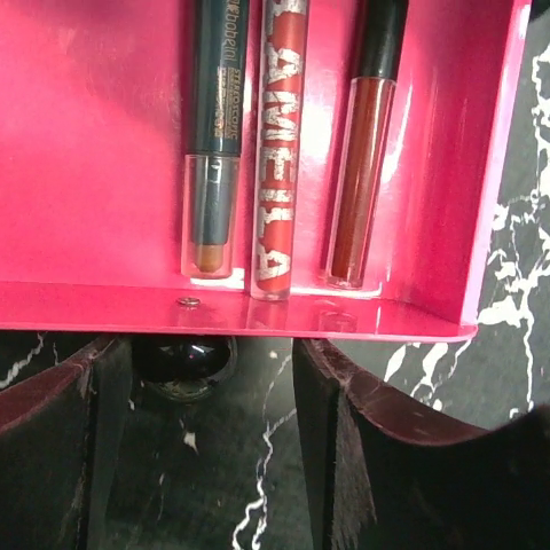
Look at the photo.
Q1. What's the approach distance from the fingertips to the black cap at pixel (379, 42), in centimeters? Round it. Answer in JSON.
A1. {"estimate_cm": 7}

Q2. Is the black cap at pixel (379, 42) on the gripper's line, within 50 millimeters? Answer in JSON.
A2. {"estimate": false}

